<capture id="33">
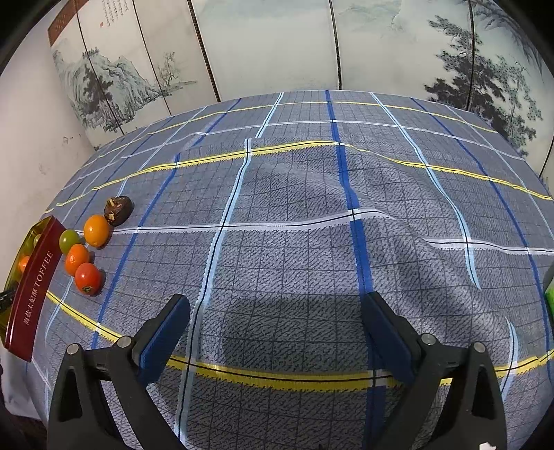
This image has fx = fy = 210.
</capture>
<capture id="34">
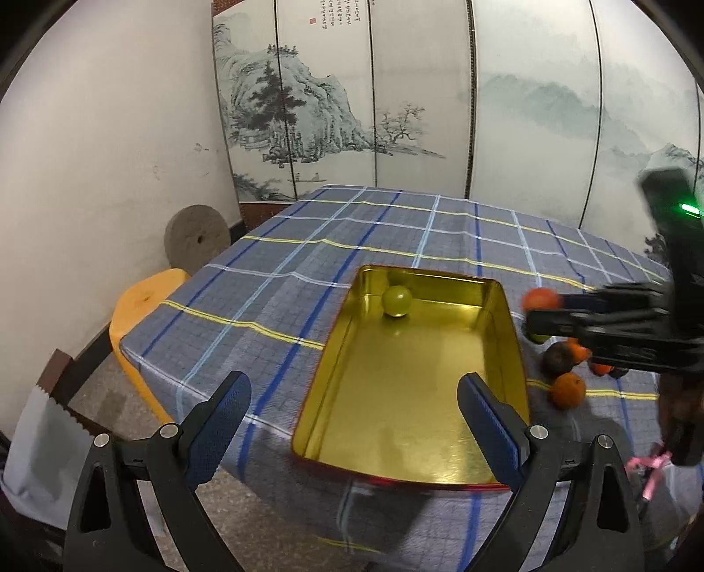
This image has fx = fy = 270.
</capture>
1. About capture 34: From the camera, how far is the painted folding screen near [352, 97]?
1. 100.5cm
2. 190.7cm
1.
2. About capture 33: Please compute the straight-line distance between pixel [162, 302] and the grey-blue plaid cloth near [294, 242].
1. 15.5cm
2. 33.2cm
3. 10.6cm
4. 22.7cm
3.
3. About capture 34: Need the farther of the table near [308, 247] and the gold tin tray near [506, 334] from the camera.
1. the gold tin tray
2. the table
2.
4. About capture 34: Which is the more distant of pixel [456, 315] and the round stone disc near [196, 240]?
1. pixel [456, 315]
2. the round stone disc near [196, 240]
2.
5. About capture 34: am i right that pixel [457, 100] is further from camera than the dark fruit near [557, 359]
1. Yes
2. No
1.
